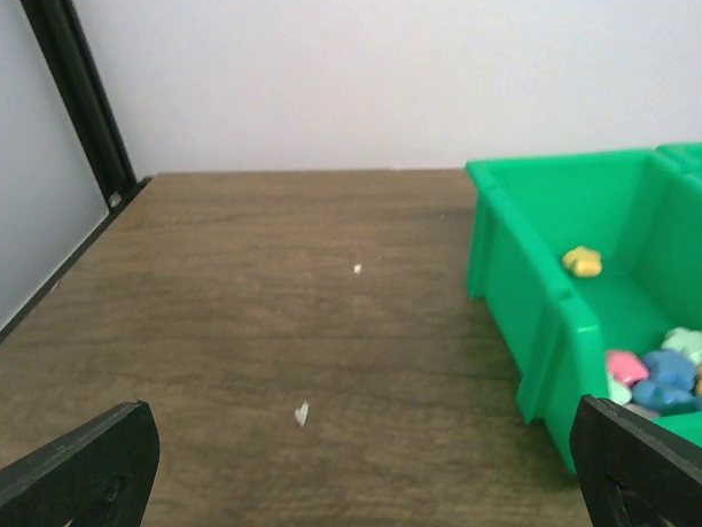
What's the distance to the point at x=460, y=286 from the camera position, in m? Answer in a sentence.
From the lens, the point at x=460, y=286 is about 0.298 m away.
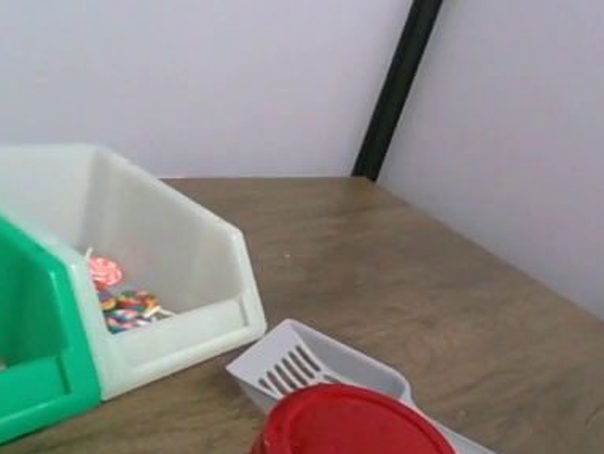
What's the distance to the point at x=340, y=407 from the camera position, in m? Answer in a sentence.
From the lens, the point at x=340, y=407 is about 0.192 m away.
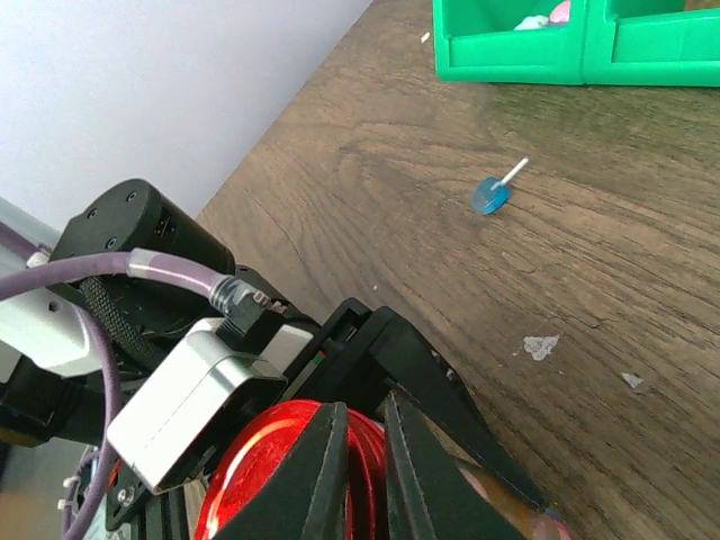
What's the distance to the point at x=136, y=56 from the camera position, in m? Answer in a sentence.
From the lens, the point at x=136, y=56 is about 0.542 m away.
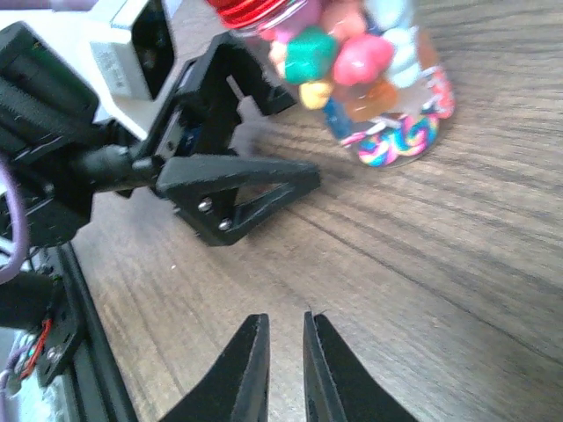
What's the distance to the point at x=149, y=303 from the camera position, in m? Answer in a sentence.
From the lens, the point at x=149, y=303 is about 0.283 m away.
